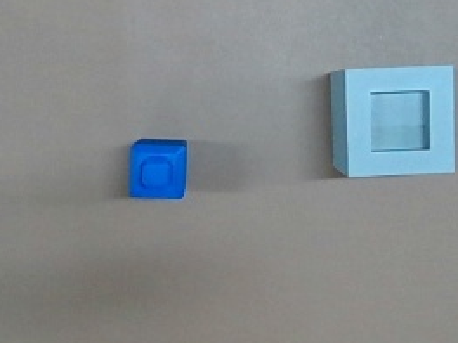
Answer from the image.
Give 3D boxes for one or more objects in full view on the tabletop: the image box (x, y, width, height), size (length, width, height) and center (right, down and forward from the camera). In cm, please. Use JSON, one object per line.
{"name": "small blue cube", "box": [128, 139, 59, 60], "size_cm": [4.7, 4.5, 7.5], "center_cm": [-6.1, -0.5, 59.8]}

